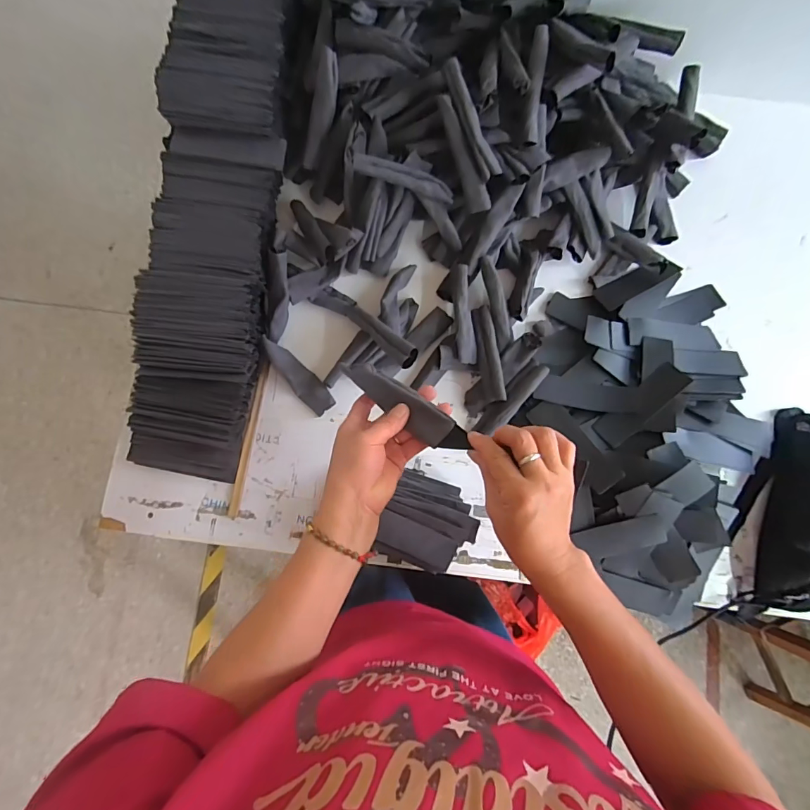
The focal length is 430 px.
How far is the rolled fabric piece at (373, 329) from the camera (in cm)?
63.5
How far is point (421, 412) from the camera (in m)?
0.443
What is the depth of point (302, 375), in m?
0.644
